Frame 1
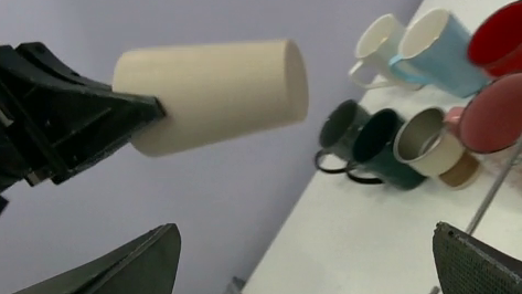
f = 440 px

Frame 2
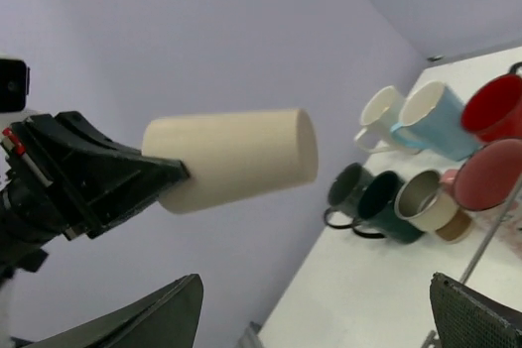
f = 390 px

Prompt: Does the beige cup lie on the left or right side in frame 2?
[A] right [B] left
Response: A

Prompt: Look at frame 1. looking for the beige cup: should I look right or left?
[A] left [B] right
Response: B

